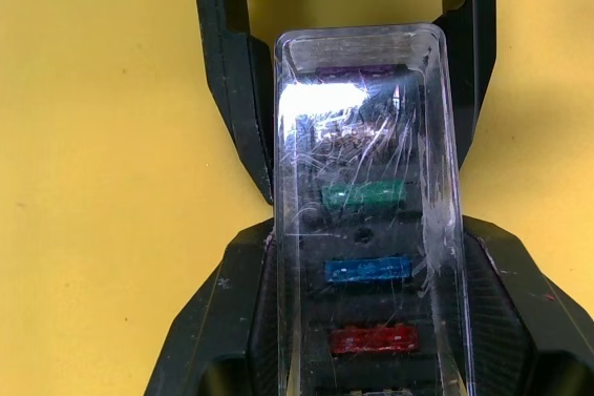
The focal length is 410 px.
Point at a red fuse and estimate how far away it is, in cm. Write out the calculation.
Position in the image: (379, 339)
Endpoints: (329, 341), (416, 337)
Span in pixels = √((416 - 329)² + (341 - 337)²) = 87 px
Physical span ≈ 1.8 cm
Depth = focal length × physical span / span in pixels = 410 × 1.8 / 87 = 8.5 cm
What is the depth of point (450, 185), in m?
0.090
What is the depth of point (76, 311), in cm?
13.4
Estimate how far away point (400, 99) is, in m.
0.097
